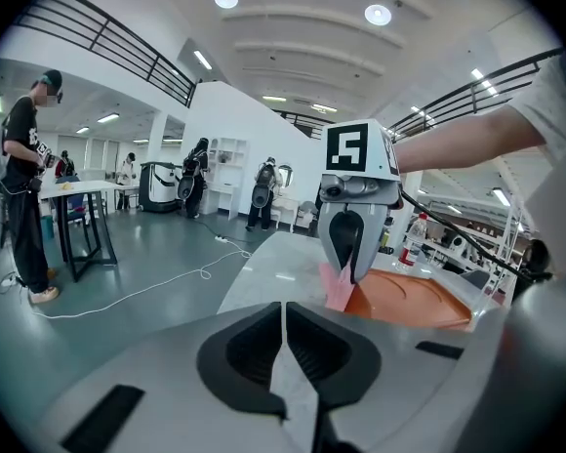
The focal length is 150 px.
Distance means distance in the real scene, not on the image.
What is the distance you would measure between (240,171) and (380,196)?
367.7 centimetres

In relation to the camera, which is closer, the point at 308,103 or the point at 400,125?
the point at 400,125

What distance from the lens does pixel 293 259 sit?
409 millimetres

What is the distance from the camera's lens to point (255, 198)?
277.7cm

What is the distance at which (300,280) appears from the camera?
31.0 centimetres

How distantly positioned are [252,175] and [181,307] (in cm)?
320.9

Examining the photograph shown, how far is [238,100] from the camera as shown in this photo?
9.748ft

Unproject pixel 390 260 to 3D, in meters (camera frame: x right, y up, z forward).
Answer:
(0.486, -0.149, 0.571)

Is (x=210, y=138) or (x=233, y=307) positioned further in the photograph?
(x=210, y=138)

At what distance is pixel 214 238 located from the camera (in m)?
2.109

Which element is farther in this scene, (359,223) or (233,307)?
(233,307)

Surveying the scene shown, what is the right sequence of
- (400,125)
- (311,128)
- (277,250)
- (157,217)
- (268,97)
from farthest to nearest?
(268,97), (311,128), (400,125), (157,217), (277,250)

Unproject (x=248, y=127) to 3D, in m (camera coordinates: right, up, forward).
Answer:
(-0.829, 2.401, 3.159)

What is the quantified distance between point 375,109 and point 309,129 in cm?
278.4

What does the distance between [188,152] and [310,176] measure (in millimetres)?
3264

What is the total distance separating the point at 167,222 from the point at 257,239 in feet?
5.521

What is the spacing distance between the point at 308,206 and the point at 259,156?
1694 mm

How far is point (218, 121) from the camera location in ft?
10.214

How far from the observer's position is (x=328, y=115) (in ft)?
20.970

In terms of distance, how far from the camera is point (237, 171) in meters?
3.397

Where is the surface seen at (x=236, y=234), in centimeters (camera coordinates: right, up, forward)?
(-79.8, -14.1, 247.4)

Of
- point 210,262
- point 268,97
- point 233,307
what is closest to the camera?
point 233,307

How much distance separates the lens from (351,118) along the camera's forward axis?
20.726ft
